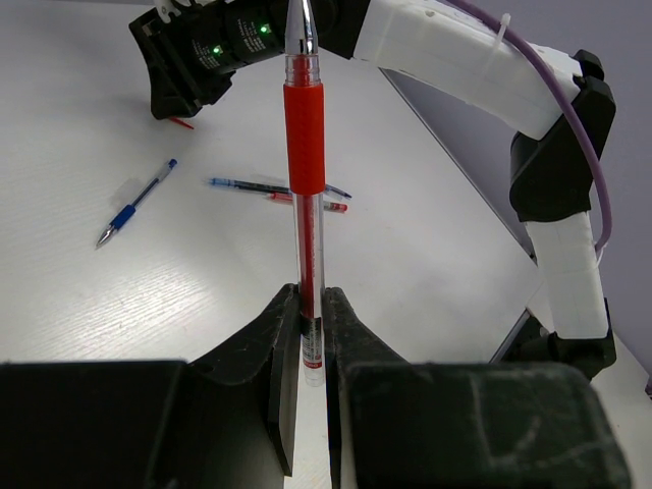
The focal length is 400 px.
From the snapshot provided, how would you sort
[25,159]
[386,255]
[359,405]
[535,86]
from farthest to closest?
[386,255] > [25,159] > [535,86] > [359,405]

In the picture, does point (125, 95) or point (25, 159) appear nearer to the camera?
point (25, 159)

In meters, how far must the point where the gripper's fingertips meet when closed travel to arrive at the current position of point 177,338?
0.261

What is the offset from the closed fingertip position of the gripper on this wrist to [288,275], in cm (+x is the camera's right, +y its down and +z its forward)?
(-4.1, 1.3, 31.1)

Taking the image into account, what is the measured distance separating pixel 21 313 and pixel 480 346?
53.4 centimetres

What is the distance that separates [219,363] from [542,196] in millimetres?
357

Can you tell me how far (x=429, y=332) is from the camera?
530 mm

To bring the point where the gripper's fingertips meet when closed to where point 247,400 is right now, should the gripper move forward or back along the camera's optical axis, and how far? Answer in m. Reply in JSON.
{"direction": "back", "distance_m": 0.099}

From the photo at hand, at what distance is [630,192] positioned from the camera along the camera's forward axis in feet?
2.202

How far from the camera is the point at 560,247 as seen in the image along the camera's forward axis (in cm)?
40.3

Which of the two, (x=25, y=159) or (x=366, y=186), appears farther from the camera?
(x=366, y=186)

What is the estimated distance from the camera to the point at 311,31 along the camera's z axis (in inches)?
3.60

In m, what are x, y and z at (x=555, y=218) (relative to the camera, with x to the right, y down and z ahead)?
(0.211, -0.030, 0.369)

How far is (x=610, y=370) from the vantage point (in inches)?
27.53

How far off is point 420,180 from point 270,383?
668 mm

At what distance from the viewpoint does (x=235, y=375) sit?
70 mm

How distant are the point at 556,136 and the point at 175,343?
37.2 centimetres

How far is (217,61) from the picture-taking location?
0.390 m

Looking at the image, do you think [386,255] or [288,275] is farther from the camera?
[386,255]

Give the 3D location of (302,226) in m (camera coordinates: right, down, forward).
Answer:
(-0.008, -0.007, 0.117)

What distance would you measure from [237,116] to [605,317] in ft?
1.714

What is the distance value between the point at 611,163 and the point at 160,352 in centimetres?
74.9

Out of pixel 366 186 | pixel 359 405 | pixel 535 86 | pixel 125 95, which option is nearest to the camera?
pixel 359 405

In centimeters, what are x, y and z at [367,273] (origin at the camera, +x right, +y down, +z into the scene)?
(5.0, 3.0, 52.5)

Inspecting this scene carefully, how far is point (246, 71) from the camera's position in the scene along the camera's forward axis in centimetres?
59.8

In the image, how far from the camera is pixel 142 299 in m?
0.365

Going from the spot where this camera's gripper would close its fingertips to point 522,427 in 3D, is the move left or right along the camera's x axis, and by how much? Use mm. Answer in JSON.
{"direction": "right", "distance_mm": 21}
